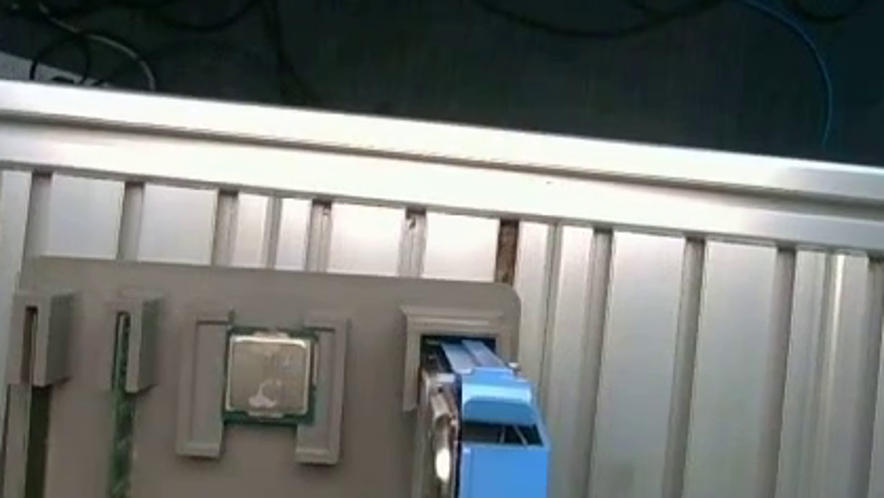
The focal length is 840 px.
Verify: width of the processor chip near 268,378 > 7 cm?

no

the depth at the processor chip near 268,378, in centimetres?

33 cm

